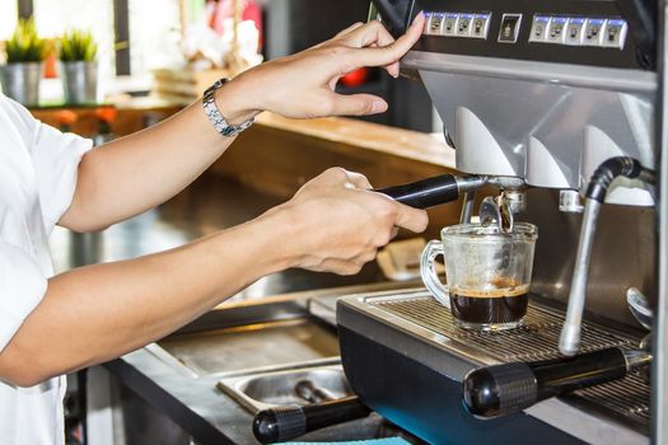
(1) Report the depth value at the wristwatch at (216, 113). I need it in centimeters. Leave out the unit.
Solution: 201.8
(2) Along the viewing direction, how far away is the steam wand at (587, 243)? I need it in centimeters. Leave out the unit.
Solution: 155.9
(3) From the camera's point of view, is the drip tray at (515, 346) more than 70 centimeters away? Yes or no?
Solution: yes
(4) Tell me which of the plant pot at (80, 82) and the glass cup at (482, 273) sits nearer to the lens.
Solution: glass cup
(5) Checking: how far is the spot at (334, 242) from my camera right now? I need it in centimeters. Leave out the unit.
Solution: 173.5
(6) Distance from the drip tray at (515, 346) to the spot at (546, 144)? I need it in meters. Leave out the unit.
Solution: 0.212
